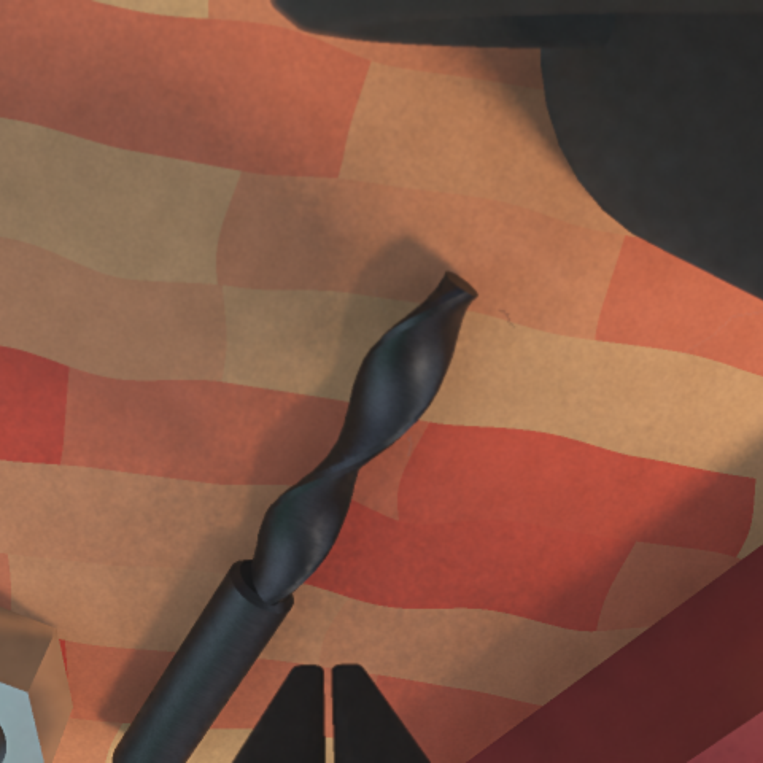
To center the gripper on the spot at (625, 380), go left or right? right
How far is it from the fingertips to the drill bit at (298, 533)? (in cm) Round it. 3 cm
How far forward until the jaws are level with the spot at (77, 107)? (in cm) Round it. 4 cm
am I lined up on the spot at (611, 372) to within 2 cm no
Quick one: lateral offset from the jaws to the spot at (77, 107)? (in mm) left 37 mm
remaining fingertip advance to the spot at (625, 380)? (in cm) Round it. 4 cm
